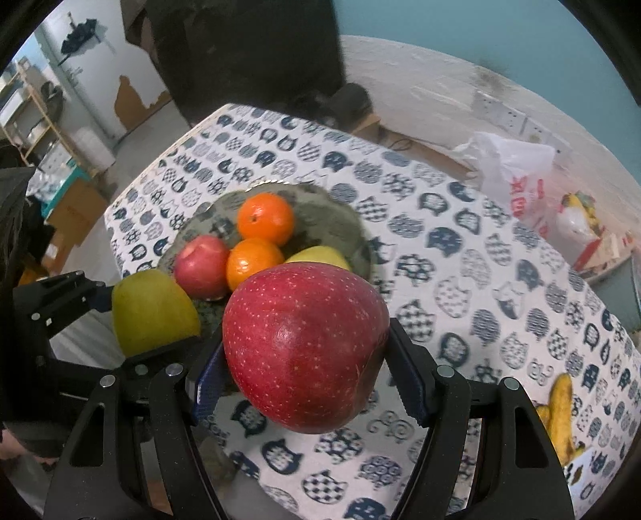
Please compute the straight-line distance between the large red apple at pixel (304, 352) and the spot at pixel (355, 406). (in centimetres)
That's roughly 3.3 cm.
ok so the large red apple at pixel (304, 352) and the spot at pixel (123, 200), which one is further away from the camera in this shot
The spot at pixel (123, 200) is more distant.
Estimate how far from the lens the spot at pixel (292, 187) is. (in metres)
About 0.311 m.
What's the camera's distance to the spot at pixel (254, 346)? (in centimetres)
7.3 cm.
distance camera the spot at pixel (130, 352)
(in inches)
Somewhere near 4.5 in.
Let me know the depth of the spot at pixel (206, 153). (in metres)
Maybe 0.439 m.
